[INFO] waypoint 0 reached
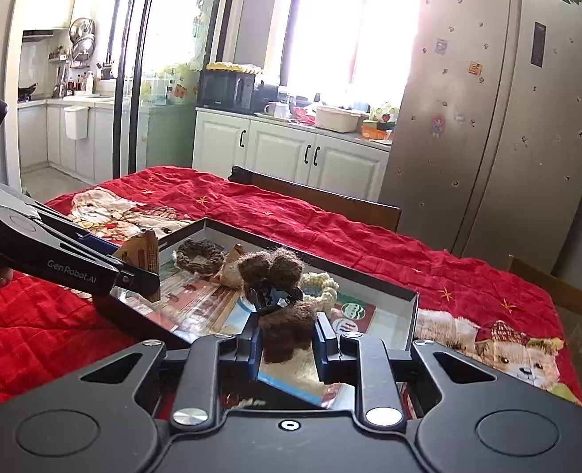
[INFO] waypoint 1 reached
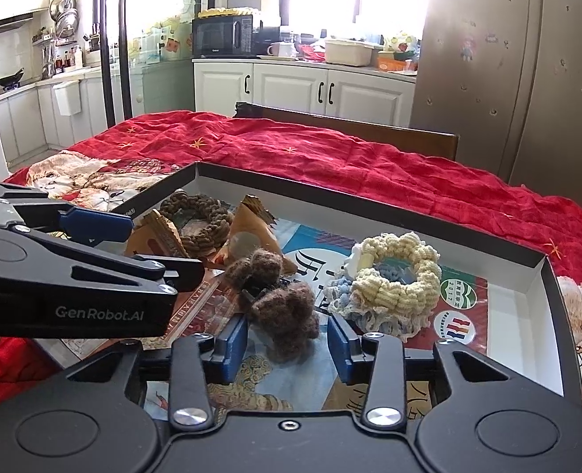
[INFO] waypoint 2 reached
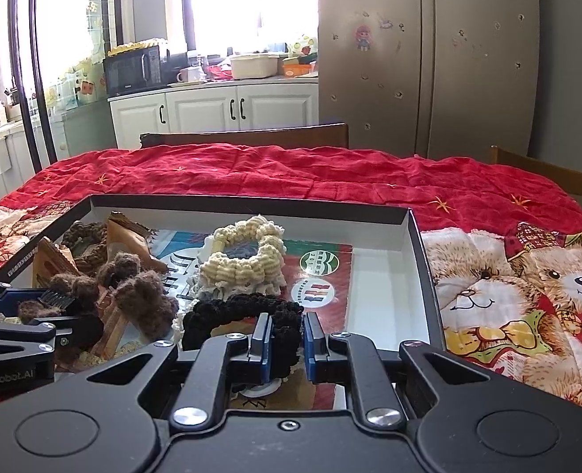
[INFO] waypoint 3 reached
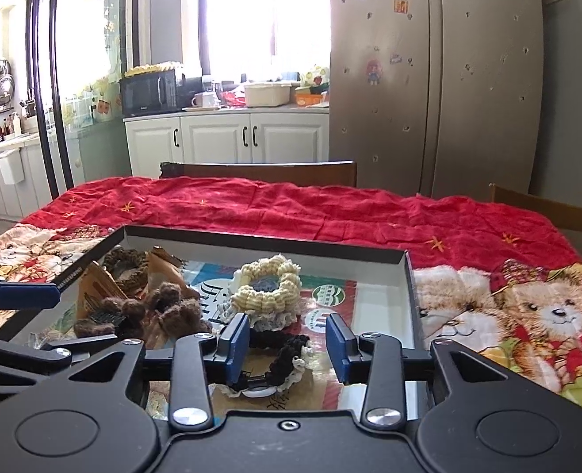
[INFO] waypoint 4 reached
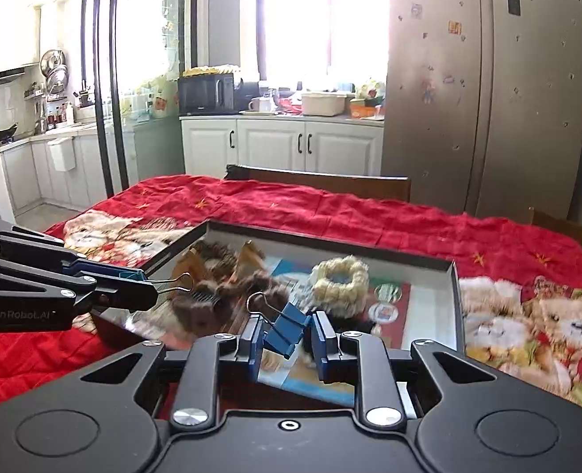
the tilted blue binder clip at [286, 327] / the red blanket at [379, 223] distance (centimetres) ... 41.4
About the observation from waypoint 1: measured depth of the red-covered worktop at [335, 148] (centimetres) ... 43.5
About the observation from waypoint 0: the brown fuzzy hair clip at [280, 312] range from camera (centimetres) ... 13.2
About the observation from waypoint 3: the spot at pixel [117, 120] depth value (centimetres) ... 197.4
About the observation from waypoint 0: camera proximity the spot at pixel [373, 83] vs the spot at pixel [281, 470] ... spot at pixel [281, 470]
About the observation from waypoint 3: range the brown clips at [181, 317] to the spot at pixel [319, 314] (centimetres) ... 11.4
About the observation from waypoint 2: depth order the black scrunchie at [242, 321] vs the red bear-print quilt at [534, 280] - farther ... red bear-print quilt
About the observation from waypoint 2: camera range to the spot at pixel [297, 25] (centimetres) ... 174.3
